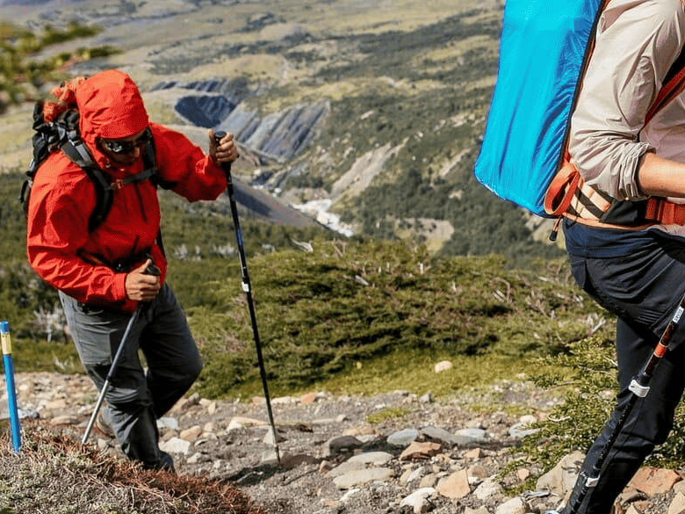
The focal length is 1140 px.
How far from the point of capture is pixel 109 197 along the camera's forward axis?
6.88 meters

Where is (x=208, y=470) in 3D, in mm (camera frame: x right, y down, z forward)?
(-905, 1534, 8910)

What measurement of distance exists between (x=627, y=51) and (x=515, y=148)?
67 centimetres

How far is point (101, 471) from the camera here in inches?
264

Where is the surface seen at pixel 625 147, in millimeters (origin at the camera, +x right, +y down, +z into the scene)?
(972, -374, 3829)

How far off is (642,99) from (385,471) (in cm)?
442

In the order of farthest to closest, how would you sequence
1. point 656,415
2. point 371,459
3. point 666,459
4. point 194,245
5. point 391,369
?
1. point 194,245
2. point 391,369
3. point 371,459
4. point 666,459
5. point 656,415

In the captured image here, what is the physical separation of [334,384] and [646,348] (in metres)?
7.64

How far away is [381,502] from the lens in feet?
23.7

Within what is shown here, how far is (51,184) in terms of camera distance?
6744mm

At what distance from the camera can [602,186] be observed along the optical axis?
3.89m

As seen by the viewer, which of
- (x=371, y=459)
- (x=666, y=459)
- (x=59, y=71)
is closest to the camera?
(x=59, y=71)

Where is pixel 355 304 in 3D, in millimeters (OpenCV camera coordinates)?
(195, 530, 13377)

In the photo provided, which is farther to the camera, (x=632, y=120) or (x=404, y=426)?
(x=404, y=426)

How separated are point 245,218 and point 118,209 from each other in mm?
45970

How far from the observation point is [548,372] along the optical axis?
7.70 meters

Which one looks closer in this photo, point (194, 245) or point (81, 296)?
point (81, 296)

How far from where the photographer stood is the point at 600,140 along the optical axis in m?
3.89

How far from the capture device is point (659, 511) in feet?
19.4

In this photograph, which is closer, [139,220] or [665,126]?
[665,126]

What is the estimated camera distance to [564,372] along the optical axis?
764 centimetres

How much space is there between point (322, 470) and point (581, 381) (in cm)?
207

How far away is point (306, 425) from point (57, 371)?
5157mm
